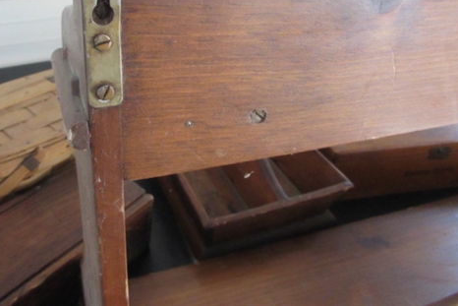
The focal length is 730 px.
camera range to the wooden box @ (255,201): 116.5 cm
